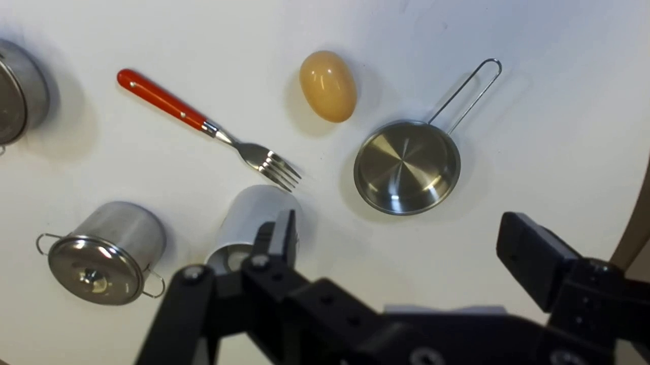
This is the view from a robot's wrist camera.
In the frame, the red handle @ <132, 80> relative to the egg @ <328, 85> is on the left.
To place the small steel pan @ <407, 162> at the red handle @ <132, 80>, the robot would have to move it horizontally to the left in the image.
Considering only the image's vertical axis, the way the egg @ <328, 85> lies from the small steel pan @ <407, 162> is up.
